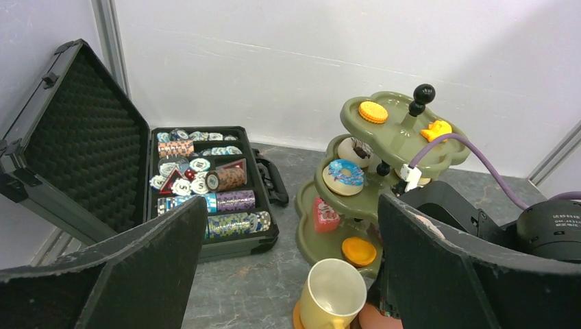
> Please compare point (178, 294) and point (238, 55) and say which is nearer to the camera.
The nearer one is point (178, 294).
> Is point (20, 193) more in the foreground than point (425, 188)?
no
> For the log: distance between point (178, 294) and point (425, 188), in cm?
Roughly 20.0 cm.
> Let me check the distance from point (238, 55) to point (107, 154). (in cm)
approx 34.5 cm
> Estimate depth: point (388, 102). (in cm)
Close to 51.3 cm.
